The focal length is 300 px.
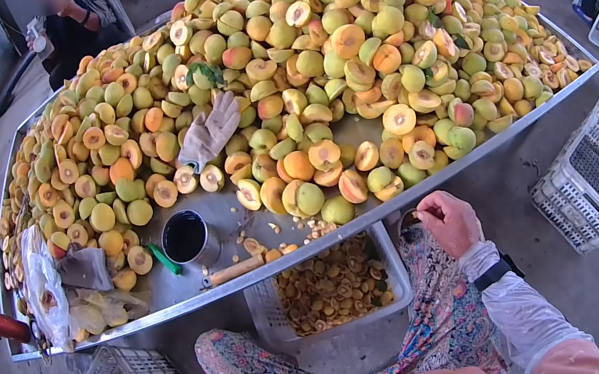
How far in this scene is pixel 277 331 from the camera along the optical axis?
680 mm

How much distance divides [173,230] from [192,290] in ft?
0.405

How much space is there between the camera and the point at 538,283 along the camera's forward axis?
2.331ft

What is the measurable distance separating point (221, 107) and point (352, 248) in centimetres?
51.7

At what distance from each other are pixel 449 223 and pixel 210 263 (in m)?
0.440

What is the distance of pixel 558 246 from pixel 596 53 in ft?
4.461

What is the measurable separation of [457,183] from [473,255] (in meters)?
0.623

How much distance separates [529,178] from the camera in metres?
0.833

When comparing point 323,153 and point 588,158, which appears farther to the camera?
point 588,158

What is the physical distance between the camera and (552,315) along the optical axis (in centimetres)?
25.9

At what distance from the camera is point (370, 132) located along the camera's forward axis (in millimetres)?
670

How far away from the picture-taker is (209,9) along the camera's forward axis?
624 mm

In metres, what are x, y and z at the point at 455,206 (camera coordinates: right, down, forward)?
(0.222, 0.033, 0.386)

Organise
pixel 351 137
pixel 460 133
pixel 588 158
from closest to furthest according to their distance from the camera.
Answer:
pixel 460 133, pixel 351 137, pixel 588 158

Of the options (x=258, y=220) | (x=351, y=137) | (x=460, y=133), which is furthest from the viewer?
(x=351, y=137)

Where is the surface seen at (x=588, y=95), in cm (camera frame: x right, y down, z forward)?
(139.0, -40.7, 88.0)

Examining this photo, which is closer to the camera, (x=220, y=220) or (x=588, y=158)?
(x=220, y=220)

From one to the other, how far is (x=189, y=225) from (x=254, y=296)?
230 millimetres

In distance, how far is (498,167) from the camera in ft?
2.928

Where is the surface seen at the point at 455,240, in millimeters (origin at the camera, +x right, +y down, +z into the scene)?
(219, 83, 382)

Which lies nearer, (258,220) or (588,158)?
(258,220)

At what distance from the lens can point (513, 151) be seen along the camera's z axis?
0.883 m

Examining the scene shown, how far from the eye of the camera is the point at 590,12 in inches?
40.24
